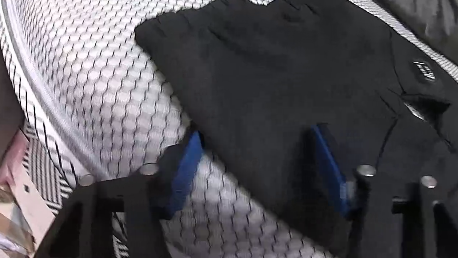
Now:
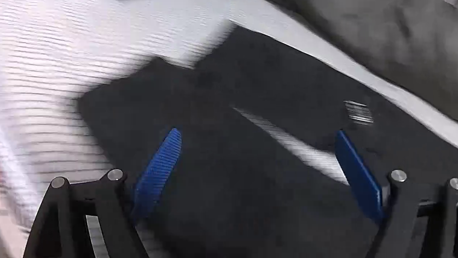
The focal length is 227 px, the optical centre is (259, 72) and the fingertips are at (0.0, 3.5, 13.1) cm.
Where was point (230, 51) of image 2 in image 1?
out of view
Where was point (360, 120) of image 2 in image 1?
[431, 78]
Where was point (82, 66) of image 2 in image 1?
[148, 1]
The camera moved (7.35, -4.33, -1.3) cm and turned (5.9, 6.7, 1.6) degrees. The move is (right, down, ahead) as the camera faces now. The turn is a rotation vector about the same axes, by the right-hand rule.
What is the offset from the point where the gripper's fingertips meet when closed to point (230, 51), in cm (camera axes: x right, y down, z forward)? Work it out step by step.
In image 1: out of view, so can't triangulate
Depth ≈ 37.5 cm
Right of the camera = (x - centre x) * depth / focal length = (230 - 259) * 37.5 / 227 = -4.8 cm
Down from the camera = (y - centre y) * depth / focal length = (51 - 72) * 37.5 / 227 = -3.5 cm
From the fingertips = (right, down, depth) - fingertips = (-4.8, -3.5, 37.5) - (0.0, 3.5, 13.1) = (-4.8, -7.0, 24.4) cm
Between the fingers? no
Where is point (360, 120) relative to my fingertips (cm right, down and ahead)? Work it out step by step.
In image 1: (431, 78)
Lens distortion: too large to triangulate
Depth ≈ 33.7 cm
Right of the camera ≈ 16.5 cm
Down from the camera ≈ 7.8 cm
From the fingertips = (right, down, depth) - fingertips = (16.5, 7.8, 33.7) - (0.0, 3.5, 13.1) = (16.5, 4.3, 20.6) cm
Between the fingers? no
